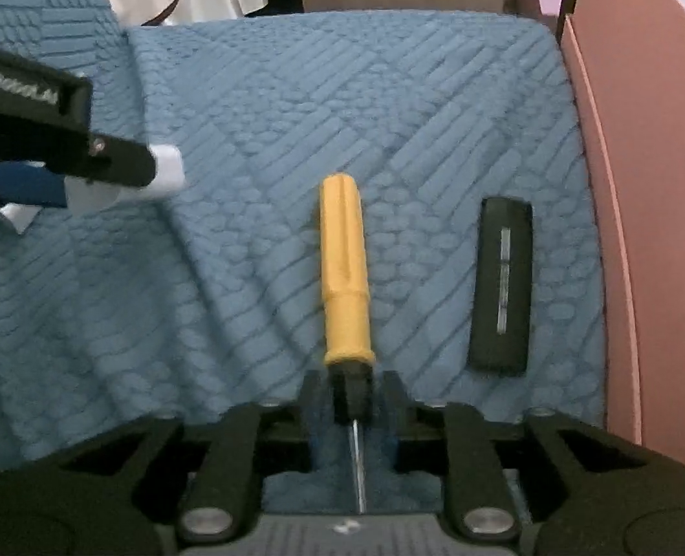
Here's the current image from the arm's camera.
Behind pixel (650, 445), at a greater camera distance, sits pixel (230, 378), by 67 mm.
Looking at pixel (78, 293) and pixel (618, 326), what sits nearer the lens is pixel (618, 326).
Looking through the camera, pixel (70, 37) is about 306 mm away.
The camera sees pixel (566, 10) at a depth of 300 mm.
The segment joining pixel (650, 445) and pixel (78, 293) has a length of 260 mm.
